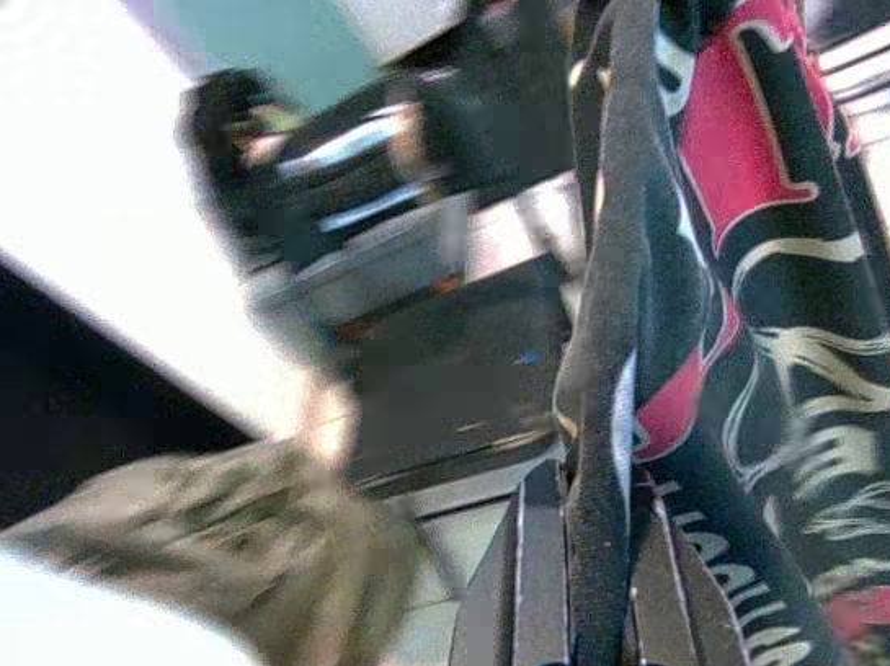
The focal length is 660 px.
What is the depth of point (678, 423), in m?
0.102
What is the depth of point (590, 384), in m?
0.080
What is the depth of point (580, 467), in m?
0.080
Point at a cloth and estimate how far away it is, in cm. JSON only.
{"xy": [249, 537], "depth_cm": 97.1}
